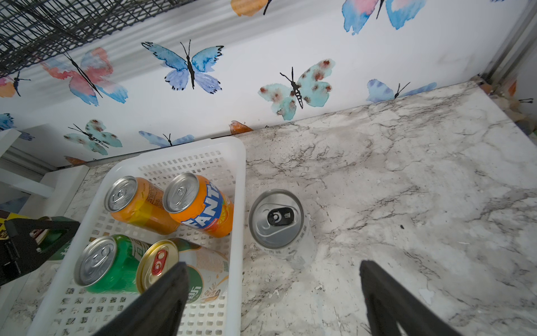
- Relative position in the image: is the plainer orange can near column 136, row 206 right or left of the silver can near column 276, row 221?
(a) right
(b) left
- (b) left
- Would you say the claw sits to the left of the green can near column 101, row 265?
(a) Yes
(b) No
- (b) No
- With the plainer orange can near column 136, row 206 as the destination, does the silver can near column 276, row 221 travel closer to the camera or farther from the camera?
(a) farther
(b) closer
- (a) farther
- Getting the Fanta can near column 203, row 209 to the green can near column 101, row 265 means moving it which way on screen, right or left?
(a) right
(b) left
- (b) left
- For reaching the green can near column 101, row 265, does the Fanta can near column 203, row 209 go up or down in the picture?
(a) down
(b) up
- (a) down
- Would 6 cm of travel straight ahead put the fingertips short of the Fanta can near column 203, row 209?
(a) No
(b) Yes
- (b) Yes
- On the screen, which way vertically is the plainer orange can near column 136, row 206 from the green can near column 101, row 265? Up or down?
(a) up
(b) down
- (a) up
